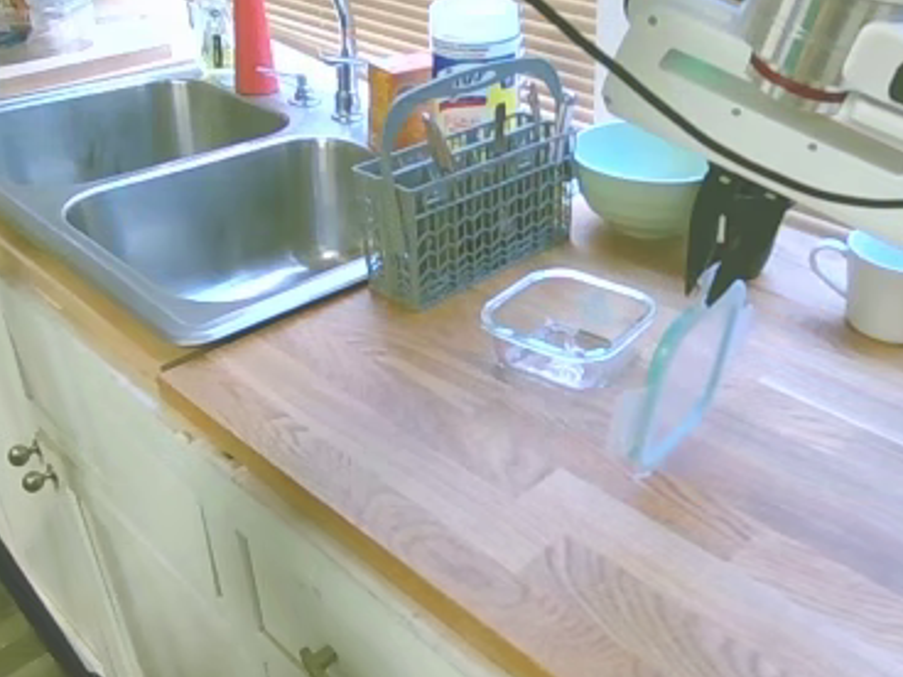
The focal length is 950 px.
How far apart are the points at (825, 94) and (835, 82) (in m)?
0.02
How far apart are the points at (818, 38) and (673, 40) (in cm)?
8.7
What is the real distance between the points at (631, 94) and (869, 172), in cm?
13.5
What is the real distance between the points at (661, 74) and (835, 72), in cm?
10.1
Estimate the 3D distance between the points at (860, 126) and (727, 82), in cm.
7.2
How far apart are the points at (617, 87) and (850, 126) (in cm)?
12.9
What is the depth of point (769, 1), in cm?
45.4
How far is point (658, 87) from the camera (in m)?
0.52
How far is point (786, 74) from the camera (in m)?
0.48
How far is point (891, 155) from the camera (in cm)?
48.6
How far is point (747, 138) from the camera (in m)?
0.52
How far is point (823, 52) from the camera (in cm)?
44.7
